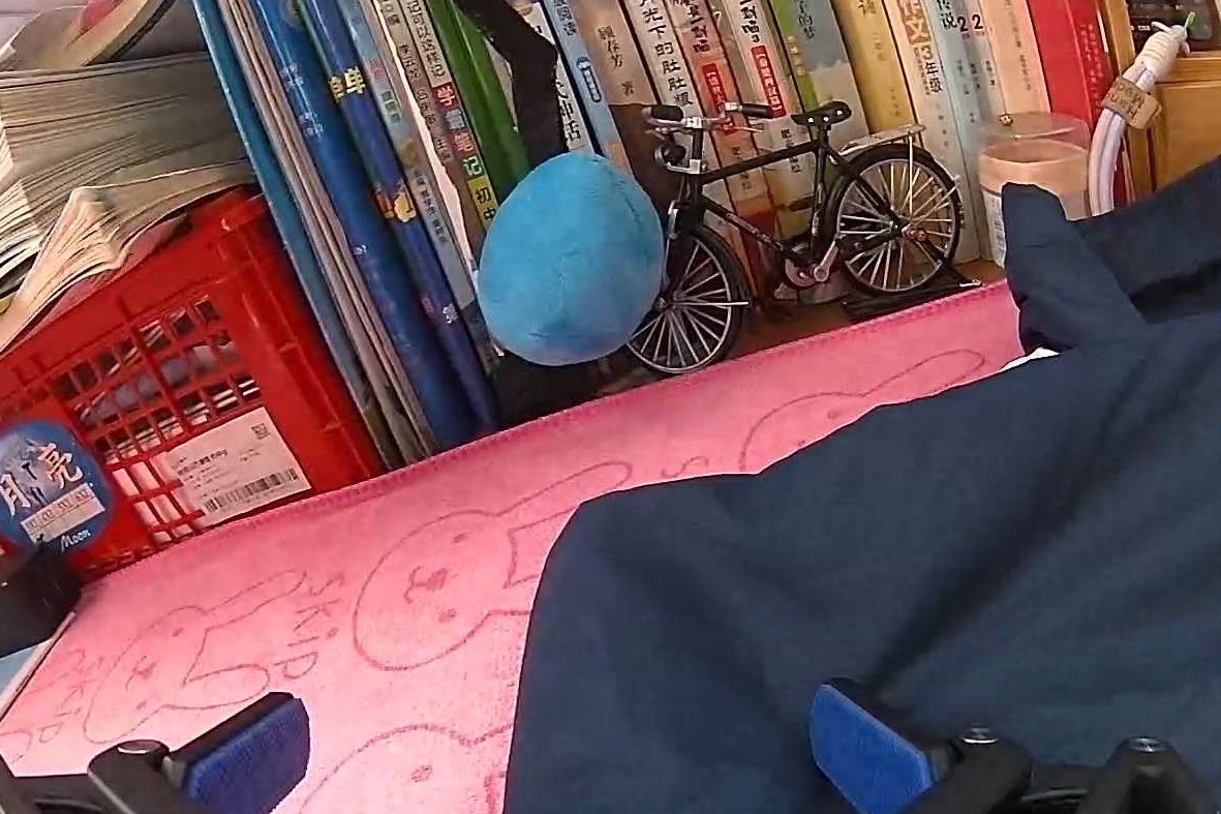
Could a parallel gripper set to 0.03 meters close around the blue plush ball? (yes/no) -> No.
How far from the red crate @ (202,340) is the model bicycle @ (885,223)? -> approx 0.286 meters
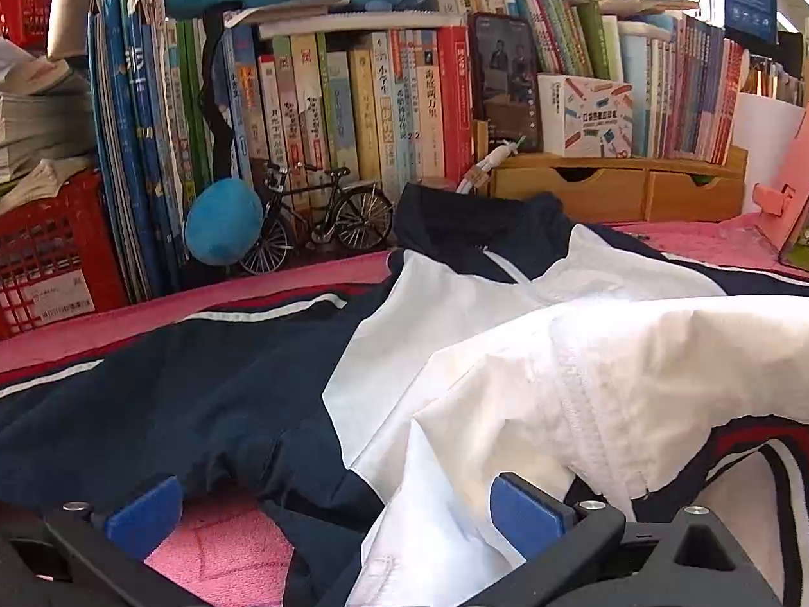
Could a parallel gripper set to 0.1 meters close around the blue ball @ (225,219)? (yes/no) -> Yes.
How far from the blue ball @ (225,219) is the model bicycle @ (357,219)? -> approx 0.142 meters
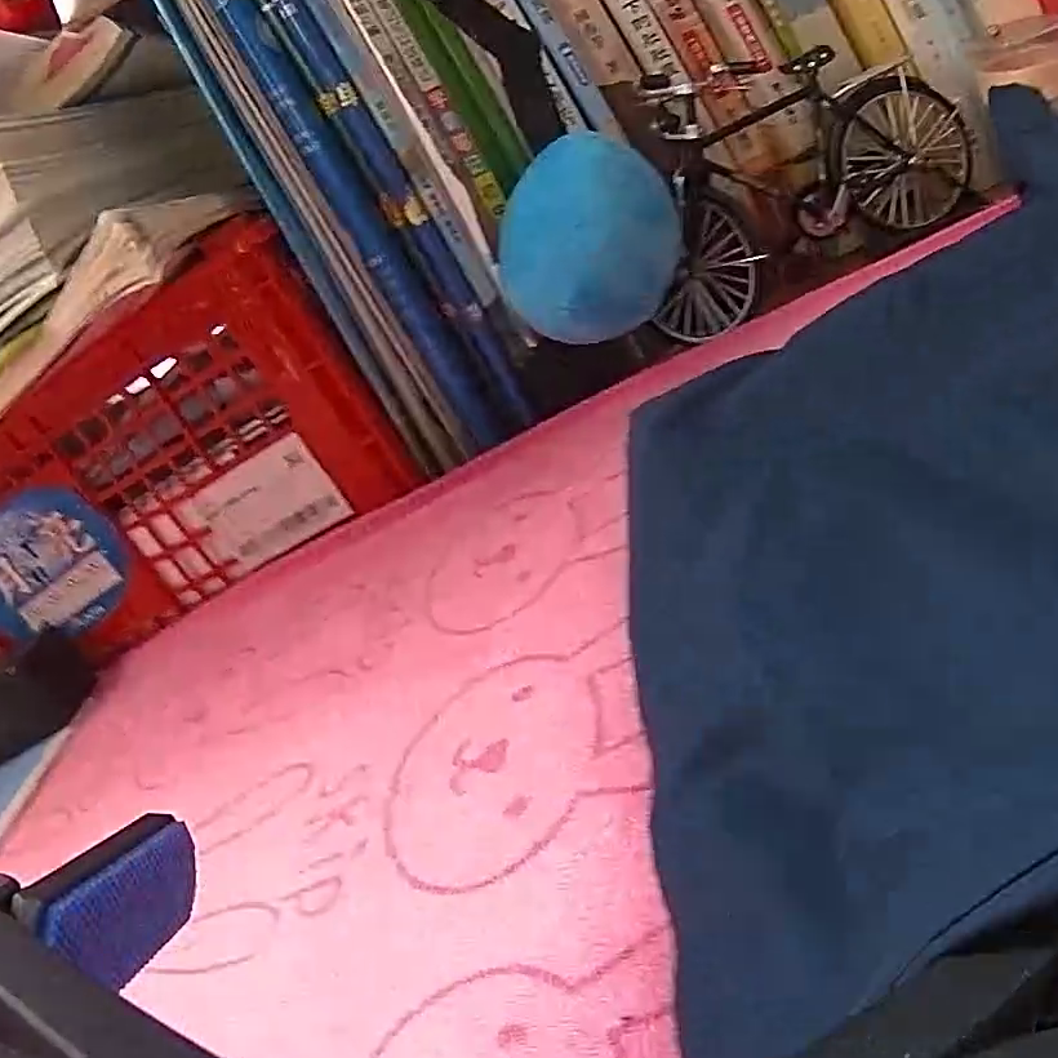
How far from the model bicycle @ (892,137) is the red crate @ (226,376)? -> approx 0.288 meters
